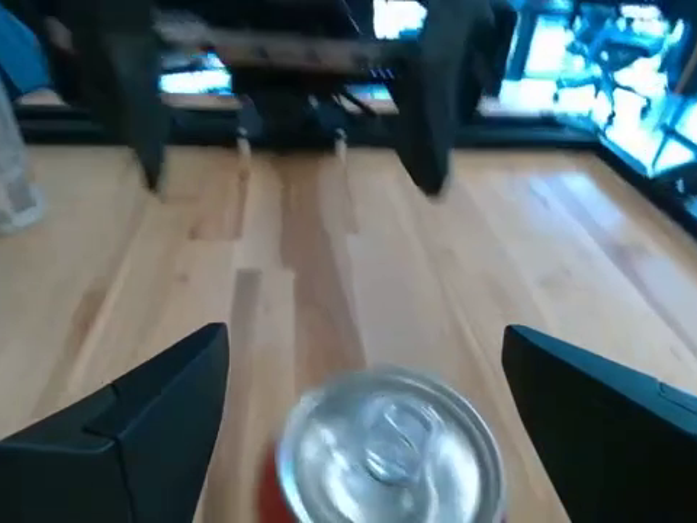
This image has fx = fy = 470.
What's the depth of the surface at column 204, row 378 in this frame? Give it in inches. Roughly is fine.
3in

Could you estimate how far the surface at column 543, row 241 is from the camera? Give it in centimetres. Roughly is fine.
42cm

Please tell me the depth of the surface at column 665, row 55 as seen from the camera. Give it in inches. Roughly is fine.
123in

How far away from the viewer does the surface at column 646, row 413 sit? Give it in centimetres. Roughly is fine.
7cm

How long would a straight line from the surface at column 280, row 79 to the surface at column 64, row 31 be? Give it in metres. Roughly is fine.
0.08m

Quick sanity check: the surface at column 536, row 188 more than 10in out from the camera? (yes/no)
yes

